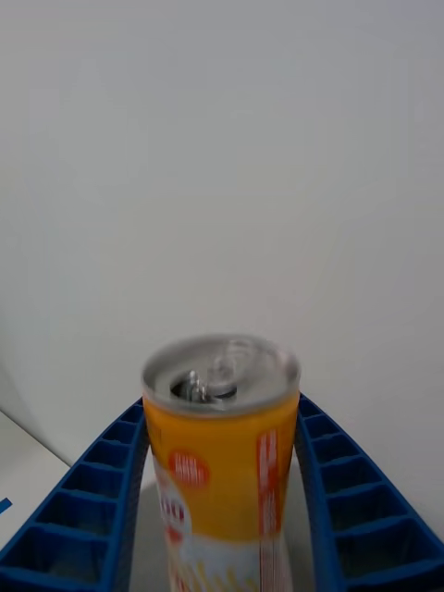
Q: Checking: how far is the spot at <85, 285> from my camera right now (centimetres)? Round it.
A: 36cm
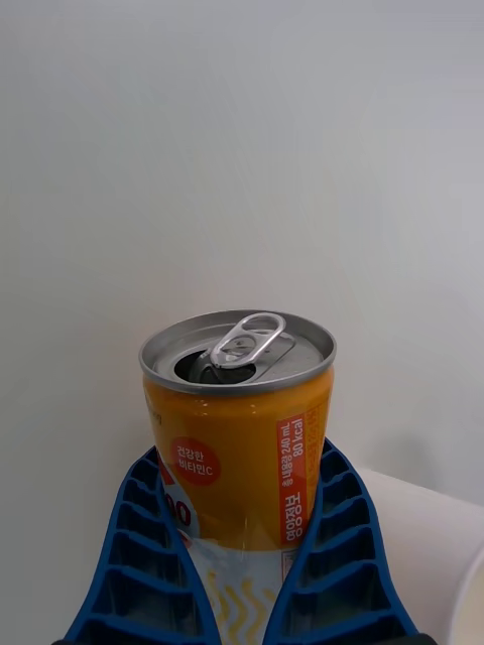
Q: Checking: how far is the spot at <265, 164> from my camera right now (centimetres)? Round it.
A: 18cm
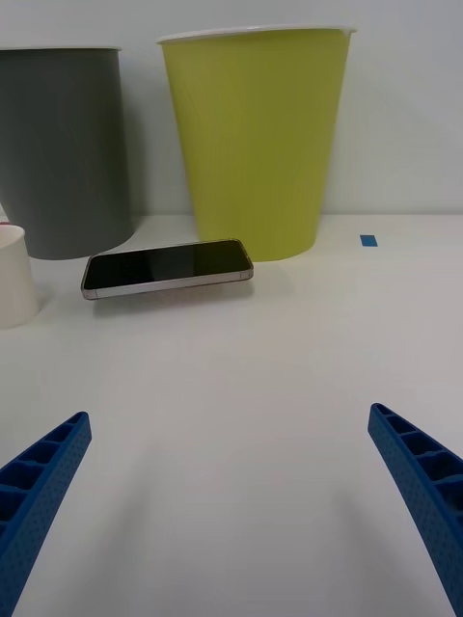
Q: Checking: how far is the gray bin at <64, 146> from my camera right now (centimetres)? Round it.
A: 41cm
